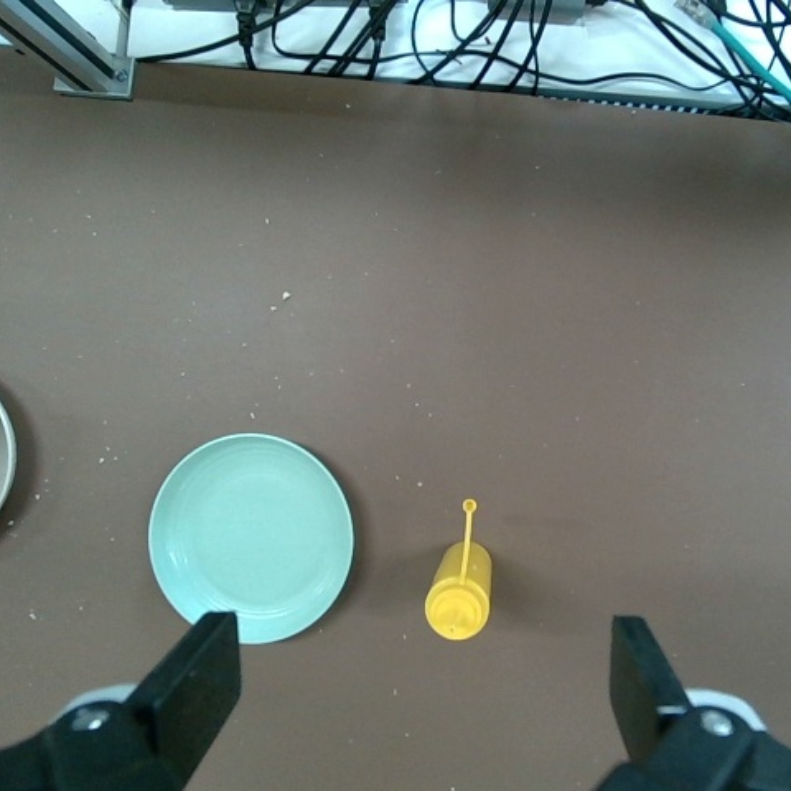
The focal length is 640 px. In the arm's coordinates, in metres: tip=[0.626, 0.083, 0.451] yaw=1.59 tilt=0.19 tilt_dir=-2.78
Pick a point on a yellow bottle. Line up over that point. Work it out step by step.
Yellow bottle: pixel (460, 594)
Going straight down, the gripper lands at: (489, 487)
Error right in the image ≈ -0.017 m
Error up in the image ≈ -0.066 m
Image right, in the arm's axes = (cos(yaw), sin(yaw)) = (cos(1.59), sin(1.59)) = (-0.019, 1.000)
Image up, in the arm's axes = (-sin(yaw), cos(yaw)) = (-1.000, -0.019)
Move = error right · image right + error up · image up = -0.017 · (-0.019, 1.000) + (-0.066) · (-1.000, -0.019) = (0.066, -0.016) m
New position = tip + move = (0.626, 0.083) + (0.066, -0.016) = (0.692, 0.067) m
Distance to move = √(0.066² + (-0.016)²) = 0.068 m
Lined up already (within 0.02 m)? 0.068 ≥ 0.02, so no
